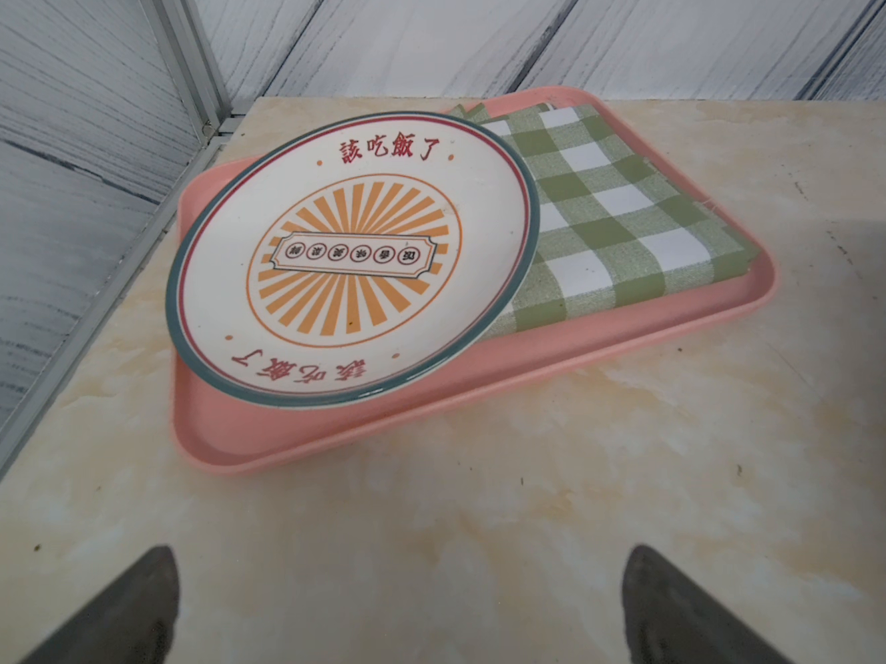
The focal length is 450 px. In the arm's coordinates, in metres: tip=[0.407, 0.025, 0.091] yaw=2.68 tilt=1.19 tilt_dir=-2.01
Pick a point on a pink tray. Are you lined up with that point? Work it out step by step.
Pink tray: pixel (230, 435)
Spot straight below the gripper: (399, 621)
Error right in the image ≈ -0.074 m
Error up in the image ≈ 0.065 m
Image right, in the arm's axes = (cos(yaw), sin(yaw)) = (cos(2.68), sin(2.68)) = (-0.895, 0.445)
Image up, in the arm's axes = (-sin(yaw), cos(yaw)) = (-0.445, -0.895)
Move = error right × image right + error up × image up = -0.074 × (-0.895, 0.445) + 0.065 × (-0.445, -0.895) = (0.037, -0.091) m
Goal = tip + move = (0.407, 0.025) + (0.037, -0.091) = (0.444, -0.066) m
Length of the move = √(0.037² + (-0.091)²) = 0.098 m
Lined up (within 0.02 m)? 0.098 ≥ 0.02, so no
